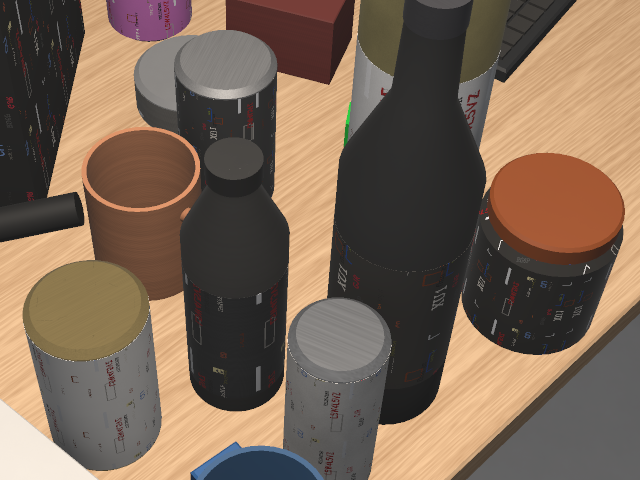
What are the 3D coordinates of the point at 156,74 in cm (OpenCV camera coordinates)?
(-12.1, -12.2, 85.1)

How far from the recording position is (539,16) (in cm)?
94.5

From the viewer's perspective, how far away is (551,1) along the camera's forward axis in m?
0.959

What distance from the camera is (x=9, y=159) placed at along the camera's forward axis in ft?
2.461

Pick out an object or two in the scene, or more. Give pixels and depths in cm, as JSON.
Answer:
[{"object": "can", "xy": [335, 386], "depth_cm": 57.3}]

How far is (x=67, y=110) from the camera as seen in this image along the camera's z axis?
0.872 m

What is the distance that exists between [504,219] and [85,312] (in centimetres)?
24.9

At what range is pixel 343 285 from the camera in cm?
62.8

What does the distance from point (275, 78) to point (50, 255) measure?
196mm

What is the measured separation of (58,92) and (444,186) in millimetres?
383

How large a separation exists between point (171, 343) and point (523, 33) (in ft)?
1.311

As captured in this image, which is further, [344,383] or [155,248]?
[155,248]

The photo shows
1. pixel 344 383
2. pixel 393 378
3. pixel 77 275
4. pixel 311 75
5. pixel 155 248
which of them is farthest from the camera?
pixel 311 75

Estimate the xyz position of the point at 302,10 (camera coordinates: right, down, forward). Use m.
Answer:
(-0.013, -0.172, 0.864)

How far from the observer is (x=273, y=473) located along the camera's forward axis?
612 millimetres

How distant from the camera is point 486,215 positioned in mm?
701

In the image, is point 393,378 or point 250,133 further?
point 250,133

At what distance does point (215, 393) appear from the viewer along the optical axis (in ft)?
2.284
